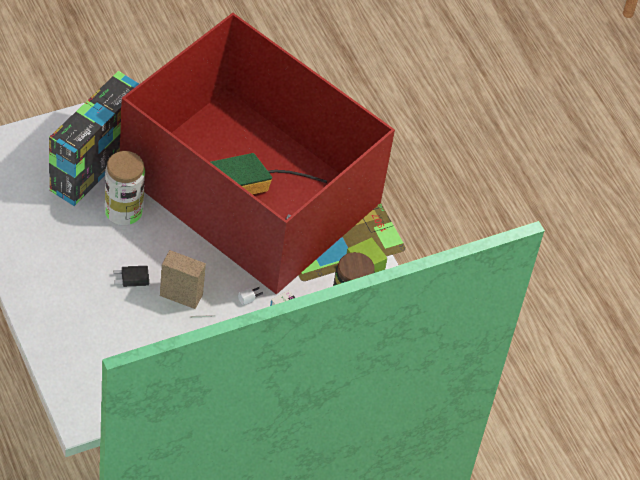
the box @ (x=182, y=279)–the plug @ (x=248, y=295) distance:
0.13 m
lens-to-box @ (x=182, y=279) distance:
3.84 m
the jar @ (x=124, y=188)–pixel (x=500, y=342) distance:
0.76 m
